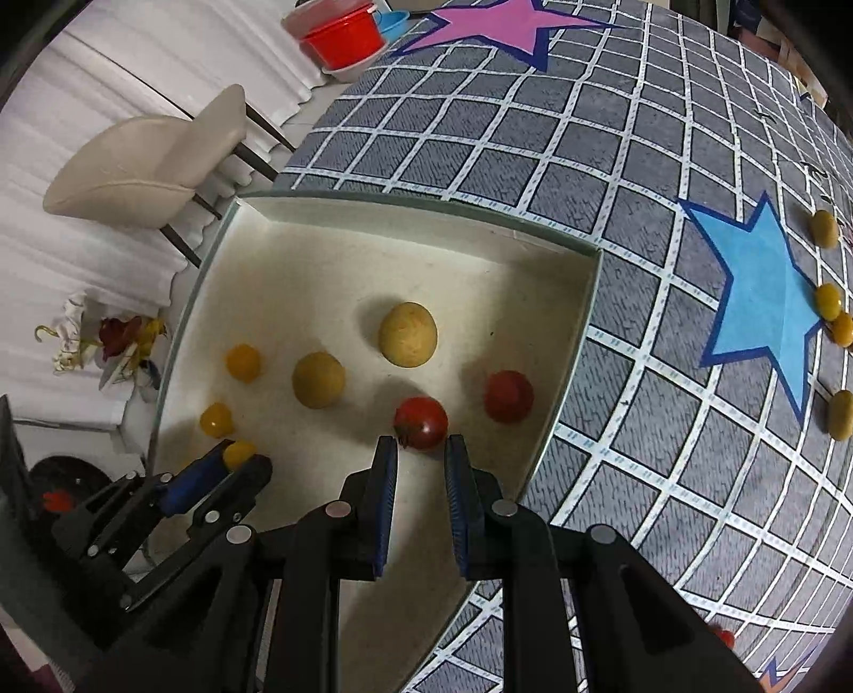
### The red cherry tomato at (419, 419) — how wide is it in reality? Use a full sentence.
To fit around the red cherry tomato at (419, 419), the fingers should spread 2.1 centimetres.

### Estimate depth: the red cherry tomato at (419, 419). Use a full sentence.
In this image, the depth of the red cherry tomato at (419, 419) is roughly 12.1 centimetres.

